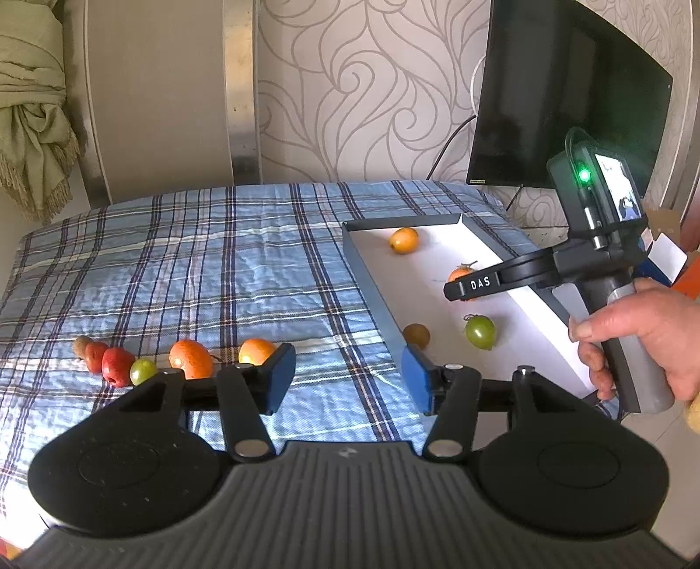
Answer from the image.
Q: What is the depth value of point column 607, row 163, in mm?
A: 143 mm
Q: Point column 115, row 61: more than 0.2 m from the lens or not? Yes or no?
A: yes
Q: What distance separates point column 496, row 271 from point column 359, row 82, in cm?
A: 54.2 cm
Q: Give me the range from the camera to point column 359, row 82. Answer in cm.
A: 57.9 cm
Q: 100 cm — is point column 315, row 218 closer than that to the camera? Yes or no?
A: yes
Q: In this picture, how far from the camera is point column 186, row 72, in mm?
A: 447 mm
